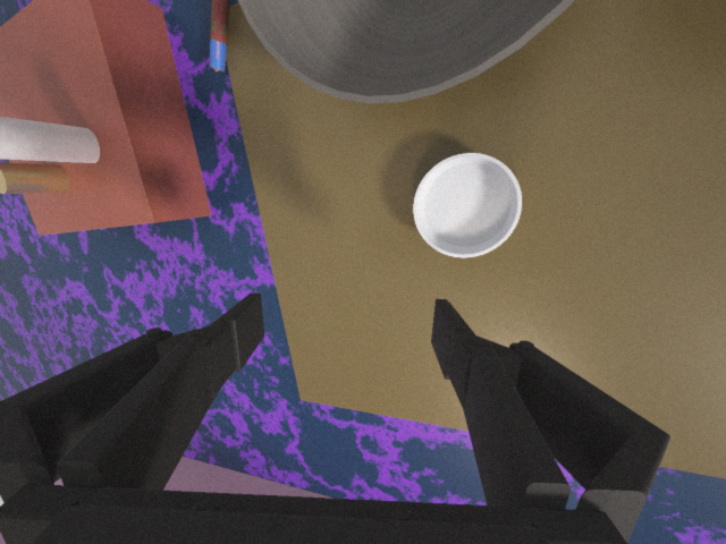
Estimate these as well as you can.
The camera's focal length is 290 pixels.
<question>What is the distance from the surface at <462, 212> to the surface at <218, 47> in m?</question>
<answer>0.21 metres</answer>
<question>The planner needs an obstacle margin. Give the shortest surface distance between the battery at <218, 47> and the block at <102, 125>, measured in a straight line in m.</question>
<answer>0.04 metres</answer>
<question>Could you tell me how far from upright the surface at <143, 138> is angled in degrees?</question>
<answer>0°</answer>
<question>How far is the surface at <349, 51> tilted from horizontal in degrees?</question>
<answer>41°</answer>
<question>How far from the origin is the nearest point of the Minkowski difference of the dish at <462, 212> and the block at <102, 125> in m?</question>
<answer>0.19 metres</answer>
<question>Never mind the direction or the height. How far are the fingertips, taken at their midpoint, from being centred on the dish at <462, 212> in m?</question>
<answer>0.07 metres</answer>
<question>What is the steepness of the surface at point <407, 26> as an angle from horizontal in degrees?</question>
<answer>7°</answer>
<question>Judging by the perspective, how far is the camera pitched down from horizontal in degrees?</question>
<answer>62°</answer>
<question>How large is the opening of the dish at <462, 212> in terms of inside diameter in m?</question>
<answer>0.05 metres</answer>
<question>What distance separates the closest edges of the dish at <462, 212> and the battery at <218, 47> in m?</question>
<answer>0.17 metres</answer>
